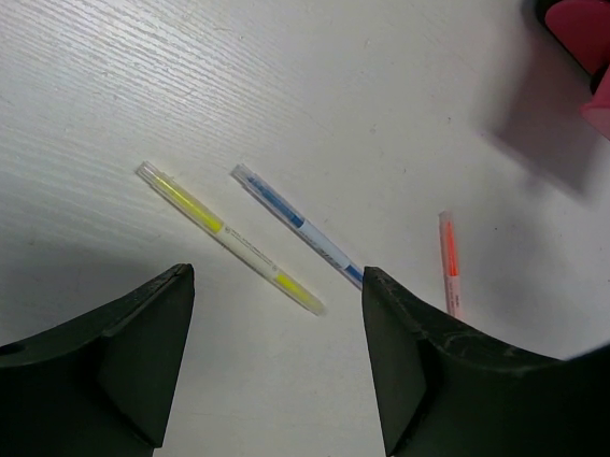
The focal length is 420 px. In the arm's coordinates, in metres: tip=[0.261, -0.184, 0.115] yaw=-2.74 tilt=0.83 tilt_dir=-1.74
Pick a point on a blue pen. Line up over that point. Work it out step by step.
Blue pen: at (254, 185)
Going straight down, the gripper lands at: (189, 223)
Gap right in the picture: about 0.039 m
Gap up in the picture: about 0.019 m
Picture right, in the arm's axes = (cos(yaw), sin(yaw)) = (cos(-2.74), sin(-2.74)) = (-0.920, -0.391)
Picture up, in the arm's axes = (-sin(yaw), cos(yaw)) = (0.391, -0.920)
Move = gap right * picture right + gap up * picture up = 0.039 * (-0.920, -0.391) + 0.019 * (0.391, -0.920) = (-0.028, -0.033) m
Goal = tip + move = (0.261, -0.184) + (-0.028, -0.033) = (0.233, -0.217) m
Distance to move = sqrt((-0.028)^2 + (-0.033)^2) = 0.043 m
Already lined up (within 0.02 m)? 0.043 >= 0.02, so no
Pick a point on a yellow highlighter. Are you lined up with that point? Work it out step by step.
Yellow highlighter: at (159, 181)
Going straight down, the gripper lands at: (189, 223)
Gap right in the picture: about -0.015 m
Gap up in the picture: about 0.025 m
Picture right, in the arm's axes = (cos(yaw), sin(yaw)) = (cos(-2.74), sin(-2.74)) = (-0.920, -0.391)
Picture up, in the arm's axes = (-sin(yaw), cos(yaw)) = (0.391, -0.920)
Move = gap right * picture right + gap up * picture up = -0.015 * (-0.920, -0.391) + 0.025 * (0.391, -0.920) = (0.024, -0.017) m
Goal = tip + move = (0.261, -0.184) + (0.024, -0.017) = (0.285, -0.201) m
Distance to move = sqrt(0.024^2 + (-0.017)^2) = 0.029 m
Lined up (within 0.02 m)? 0.029 >= 0.02, so no
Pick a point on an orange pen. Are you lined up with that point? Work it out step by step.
Orange pen: at (448, 247)
Going straight down, the gripper lands at: (189, 223)
Gap right in the picture: about 0.202 m
Gap up in the picture: about -0.038 m
Picture right, in the arm's axes = (cos(yaw), sin(yaw)) = (cos(-2.74), sin(-2.74)) = (-0.920, -0.391)
Picture up, in the arm's axes = (-sin(yaw), cos(yaw)) = (0.391, -0.920)
Move = gap right * picture right + gap up * picture up = 0.202 * (-0.920, -0.391) + (-0.038) * (0.391, -0.920) = (-0.201, -0.044) m
Goal = tip + move = (0.261, -0.184) + (-0.201, -0.044) = (0.060, -0.228) m
Distance to move = sqrt((-0.201)^2 + (-0.044)^2) = 0.206 m
Lined up (within 0.02 m)? 0.206 >= 0.02, so no
